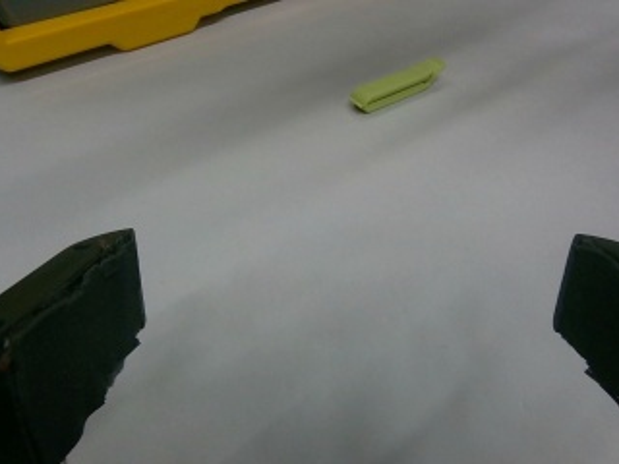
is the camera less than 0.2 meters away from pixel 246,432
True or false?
True.
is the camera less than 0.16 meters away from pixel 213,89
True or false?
False.
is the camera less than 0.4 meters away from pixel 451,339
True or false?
True.
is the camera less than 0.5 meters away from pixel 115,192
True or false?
True.
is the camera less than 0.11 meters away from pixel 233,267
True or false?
False.
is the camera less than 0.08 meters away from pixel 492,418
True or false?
False.
